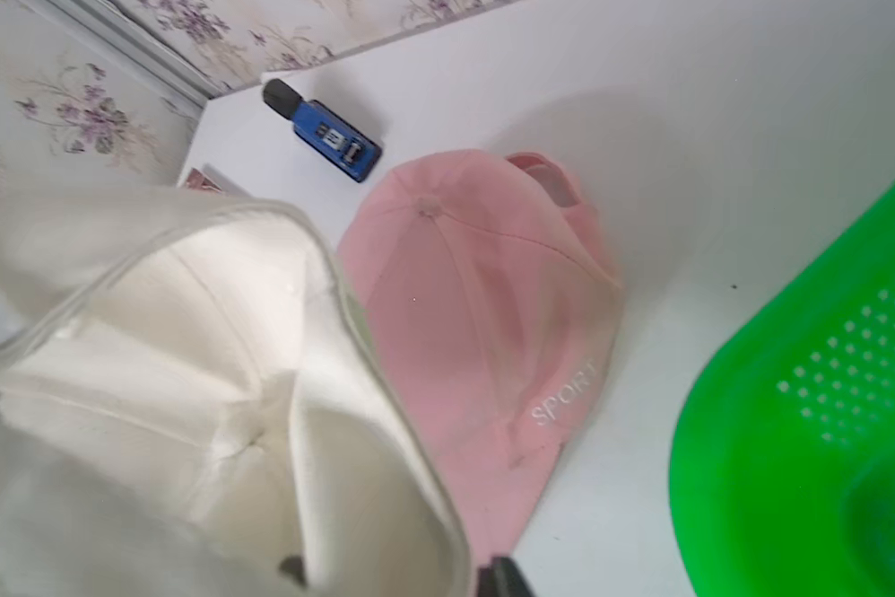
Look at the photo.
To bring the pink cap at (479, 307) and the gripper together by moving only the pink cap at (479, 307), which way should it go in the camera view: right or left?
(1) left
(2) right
(1)
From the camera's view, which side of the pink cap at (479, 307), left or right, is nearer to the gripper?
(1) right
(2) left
(2)
